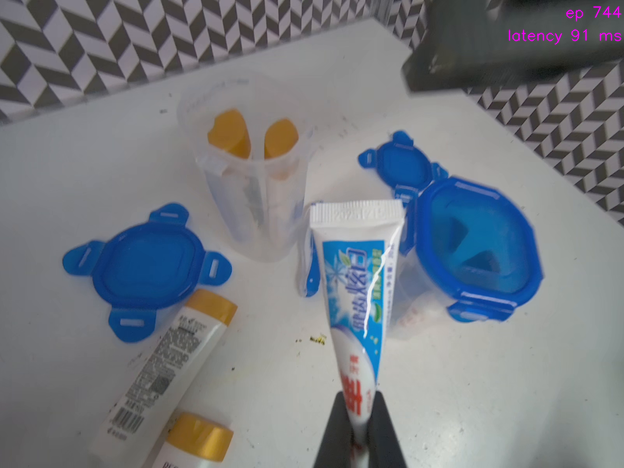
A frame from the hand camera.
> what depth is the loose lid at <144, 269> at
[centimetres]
26.3 centimeters from the camera.
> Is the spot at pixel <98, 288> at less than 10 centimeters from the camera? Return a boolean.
False
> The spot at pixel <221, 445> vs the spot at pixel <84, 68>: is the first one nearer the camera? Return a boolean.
True
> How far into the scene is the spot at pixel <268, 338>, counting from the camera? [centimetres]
24.5 centimeters or so.
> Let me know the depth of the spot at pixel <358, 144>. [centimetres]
38.1 centimeters from the camera.
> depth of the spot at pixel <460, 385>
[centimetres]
23.6 centimeters, roughly.
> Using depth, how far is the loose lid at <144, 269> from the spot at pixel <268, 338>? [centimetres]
Best guess: 12.9 centimeters.
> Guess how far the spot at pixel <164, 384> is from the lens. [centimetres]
About 20.5 centimeters from the camera.
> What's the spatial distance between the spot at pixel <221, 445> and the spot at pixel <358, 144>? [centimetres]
It comes to 35.2 centimeters.
